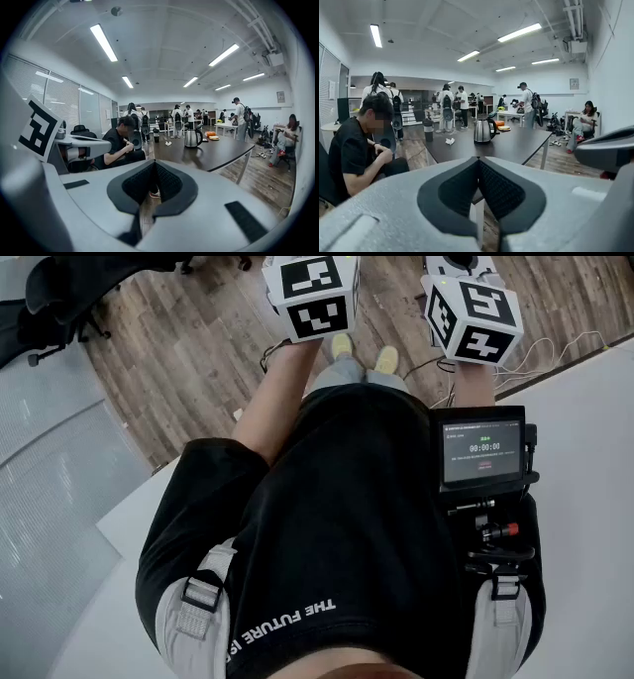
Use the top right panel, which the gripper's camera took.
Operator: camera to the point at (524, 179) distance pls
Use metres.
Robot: The camera sees the point at (524, 179) at a depth of 0.064 m.
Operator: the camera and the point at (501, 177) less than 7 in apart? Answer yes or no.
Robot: yes
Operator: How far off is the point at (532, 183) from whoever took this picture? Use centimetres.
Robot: The range from the camera to the point at (532, 183) is 6.0 cm.
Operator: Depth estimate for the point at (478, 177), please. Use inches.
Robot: Seen from the camera, the point at (478, 177) lies at a depth of 4.4 in.
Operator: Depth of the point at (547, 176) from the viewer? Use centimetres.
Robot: Relative to the camera, the point at (547, 176) sits at a depth of 6.0 cm.
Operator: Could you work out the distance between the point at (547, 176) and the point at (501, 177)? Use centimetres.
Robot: The real-world distance between the point at (547, 176) and the point at (501, 177) is approximately 3.2 cm.
